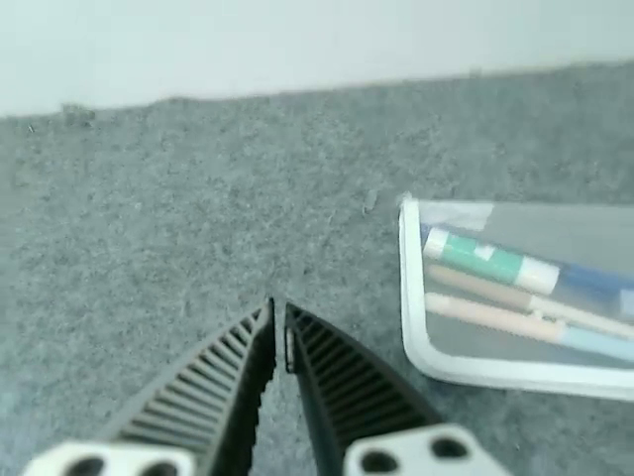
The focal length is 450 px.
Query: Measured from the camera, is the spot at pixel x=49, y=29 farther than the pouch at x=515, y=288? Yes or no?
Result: yes
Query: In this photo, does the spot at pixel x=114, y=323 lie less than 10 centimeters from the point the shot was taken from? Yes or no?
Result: no
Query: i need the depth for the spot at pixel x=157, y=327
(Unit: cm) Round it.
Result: Around 27 centimeters.
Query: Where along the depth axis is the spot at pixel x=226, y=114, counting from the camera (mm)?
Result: I'd say 387 millimeters.
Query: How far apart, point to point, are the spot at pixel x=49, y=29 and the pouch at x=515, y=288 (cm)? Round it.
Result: approx 43 centimeters
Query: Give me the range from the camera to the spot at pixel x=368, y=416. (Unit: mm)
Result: Looks like 87 millimeters.
